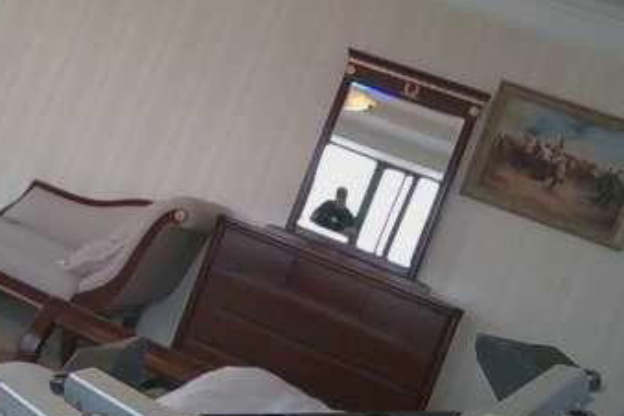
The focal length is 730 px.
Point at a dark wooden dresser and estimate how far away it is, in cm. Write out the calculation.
Position in the image: (346, 330)
Opposite edges: (200, 279), (438, 367)
Size in pixels = √((438 - 200)² + (367 - 279)²) = 254 px
Real size ≈ 111.1 cm
Depth = focal length × real size / size in pixels = 730 × 111.1 / 254 = 319.3 cm
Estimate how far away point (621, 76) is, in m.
3.497
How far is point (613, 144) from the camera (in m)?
3.469
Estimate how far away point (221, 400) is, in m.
1.388
